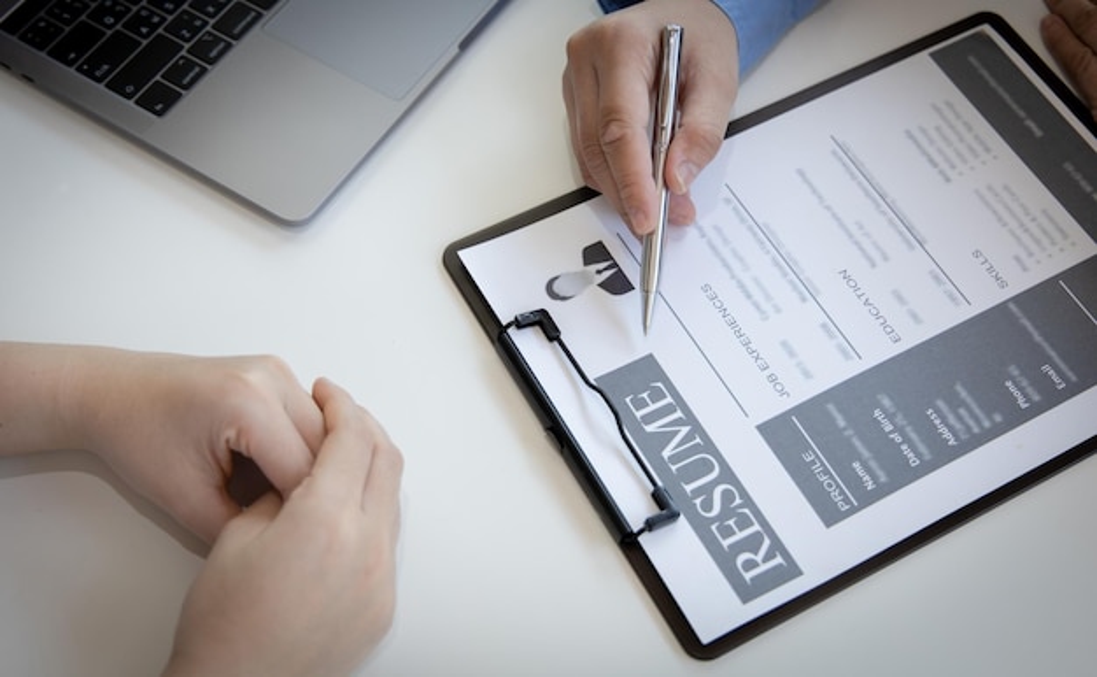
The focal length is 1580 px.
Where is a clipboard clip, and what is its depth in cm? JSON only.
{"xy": [658, 486], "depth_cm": 73.1}
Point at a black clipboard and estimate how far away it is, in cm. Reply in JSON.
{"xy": [591, 476], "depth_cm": 73.6}
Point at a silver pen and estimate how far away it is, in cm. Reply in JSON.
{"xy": [658, 169], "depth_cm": 78.4}
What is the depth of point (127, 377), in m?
0.732
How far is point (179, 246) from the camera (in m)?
0.802
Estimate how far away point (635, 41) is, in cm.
80.5
